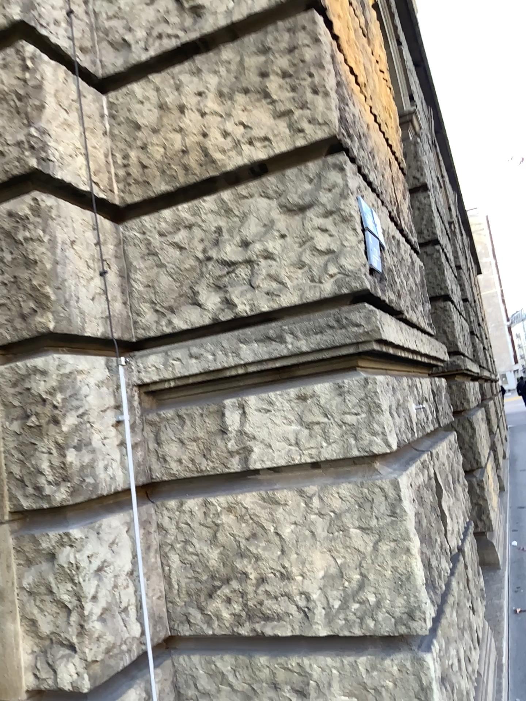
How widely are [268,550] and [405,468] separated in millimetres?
542

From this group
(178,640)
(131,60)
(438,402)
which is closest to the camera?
(178,640)

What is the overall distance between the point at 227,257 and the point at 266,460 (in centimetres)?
69

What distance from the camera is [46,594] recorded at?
1685 millimetres

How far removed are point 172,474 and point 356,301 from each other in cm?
86

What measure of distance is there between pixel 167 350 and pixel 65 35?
122cm

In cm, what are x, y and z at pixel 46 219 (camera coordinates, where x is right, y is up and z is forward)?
(-67, 39, 182)

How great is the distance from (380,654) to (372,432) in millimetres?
654

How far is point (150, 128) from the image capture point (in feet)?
6.97

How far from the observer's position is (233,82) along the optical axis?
2.01 metres

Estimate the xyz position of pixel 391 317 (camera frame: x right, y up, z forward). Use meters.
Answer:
(0.45, 0.09, 2.00)

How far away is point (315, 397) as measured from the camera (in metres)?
1.82

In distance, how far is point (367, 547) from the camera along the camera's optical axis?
5.68 ft

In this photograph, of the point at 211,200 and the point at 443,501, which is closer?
the point at 211,200

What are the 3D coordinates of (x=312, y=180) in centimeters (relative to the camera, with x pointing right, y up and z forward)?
(16, 52, 188)

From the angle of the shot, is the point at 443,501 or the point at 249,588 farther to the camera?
the point at 443,501

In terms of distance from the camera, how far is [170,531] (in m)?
1.98

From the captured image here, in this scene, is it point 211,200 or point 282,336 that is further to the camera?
point 211,200

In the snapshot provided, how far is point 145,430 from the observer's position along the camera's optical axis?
2.05 m

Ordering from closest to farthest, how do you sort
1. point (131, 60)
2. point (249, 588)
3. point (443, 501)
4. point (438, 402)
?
point (249, 588) < point (131, 60) < point (443, 501) < point (438, 402)

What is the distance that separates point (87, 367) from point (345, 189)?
0.99m

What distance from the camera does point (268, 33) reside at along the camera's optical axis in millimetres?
1958

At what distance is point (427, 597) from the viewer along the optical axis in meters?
2.07
